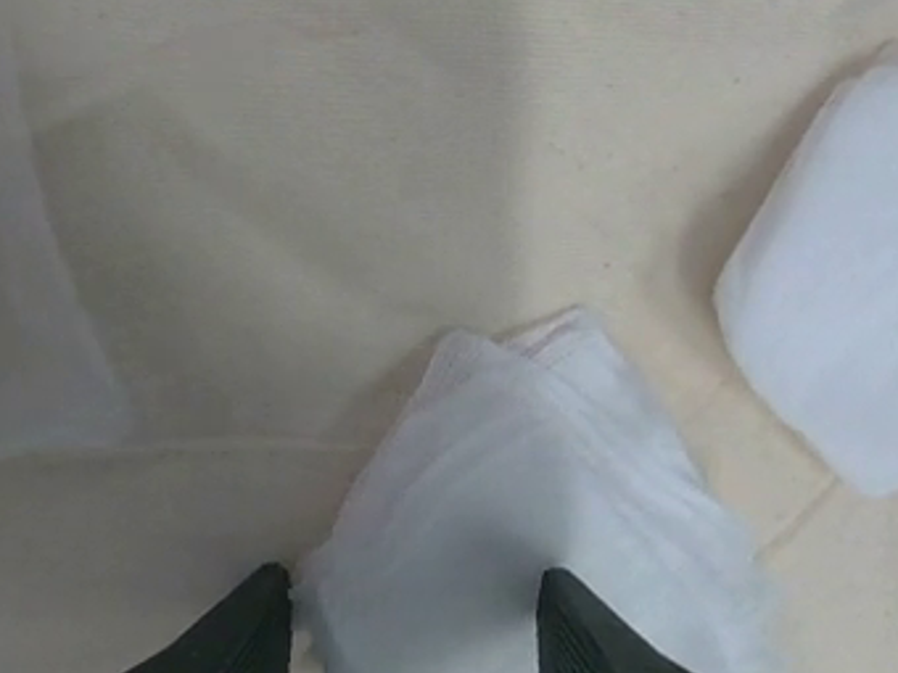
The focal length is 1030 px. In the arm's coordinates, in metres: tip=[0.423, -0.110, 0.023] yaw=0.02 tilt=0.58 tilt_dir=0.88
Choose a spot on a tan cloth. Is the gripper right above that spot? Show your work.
Tan cloth: at (376, 83)
Spot straight below the gripper: (407, 595)
Error right in the picture ≈ -0.003 m
Error up in the picture ≈ 0.071 m
Picture right, in the arm's axes = (cos(yaw), sin(yaw)) = (cos(0.02), sin(0.02)) = (1.000, 0.020)
Picture up, in the arm's axes = (-sin(yaw), cos(yaw)) = (-0.020, 1.000)
Move = error right * picture right + error up * picture up = -0.003 * (1.000, 0.020) + 0.071 * (-0.020, 1.000) = (-0.004, 0.071) m
Goal = tip + move = (0.423, -0.110) + (-0.004, 0.071) = (0.419, -0.039) m
Distance to move = sqrt((-0.004)^2 + 0.071^2) = 0.071 m
Lined up (within 0.02 m)? 0.071 >= 0.02, so no
